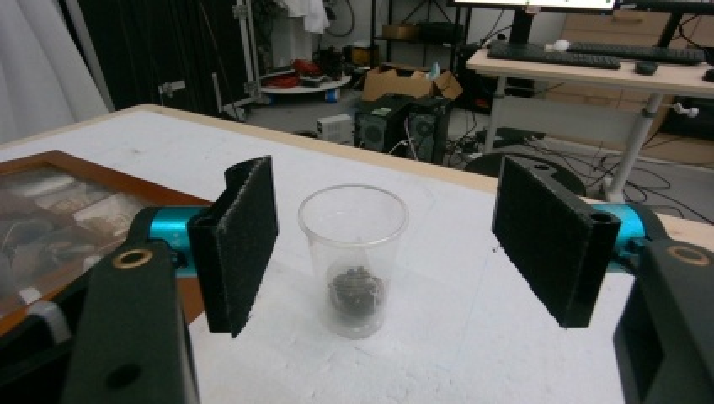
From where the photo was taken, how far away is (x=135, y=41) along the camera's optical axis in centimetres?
170.7

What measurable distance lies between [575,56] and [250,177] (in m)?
1.600

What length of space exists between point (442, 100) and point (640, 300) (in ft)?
6.415

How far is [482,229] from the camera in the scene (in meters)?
0.376

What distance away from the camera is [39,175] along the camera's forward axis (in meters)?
0.346

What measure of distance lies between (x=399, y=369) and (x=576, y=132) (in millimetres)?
1841

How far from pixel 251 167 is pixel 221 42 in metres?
2.387

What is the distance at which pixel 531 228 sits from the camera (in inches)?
3.60

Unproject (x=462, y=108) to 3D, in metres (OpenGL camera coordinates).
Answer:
(0.846, 0.753, -2.919)

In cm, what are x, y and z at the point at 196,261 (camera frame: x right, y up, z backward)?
(-3.3, -1.2, -7.4)

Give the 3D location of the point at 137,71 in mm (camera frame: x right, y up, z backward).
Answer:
(-1069, 640, -1769)

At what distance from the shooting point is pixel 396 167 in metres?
0.522

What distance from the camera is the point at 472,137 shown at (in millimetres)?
2376

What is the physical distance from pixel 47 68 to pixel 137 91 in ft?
1.120

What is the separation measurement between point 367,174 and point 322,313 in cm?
24.5

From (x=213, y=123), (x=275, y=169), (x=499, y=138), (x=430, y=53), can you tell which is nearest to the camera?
(x=275, y=169)

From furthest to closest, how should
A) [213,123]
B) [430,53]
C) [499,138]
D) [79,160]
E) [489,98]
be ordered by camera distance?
1. [430,53]
2. [489,98]
3. [499,138]
4. [213,123]
5. [79,160]

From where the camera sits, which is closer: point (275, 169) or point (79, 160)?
point (79, 160)

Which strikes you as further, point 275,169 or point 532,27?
point 532,27

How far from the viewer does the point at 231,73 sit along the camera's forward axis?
7.558ft

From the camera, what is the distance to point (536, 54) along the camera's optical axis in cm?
138.9

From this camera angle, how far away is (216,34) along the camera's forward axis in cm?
209.8

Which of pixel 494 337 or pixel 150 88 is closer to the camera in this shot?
pixel 494 337
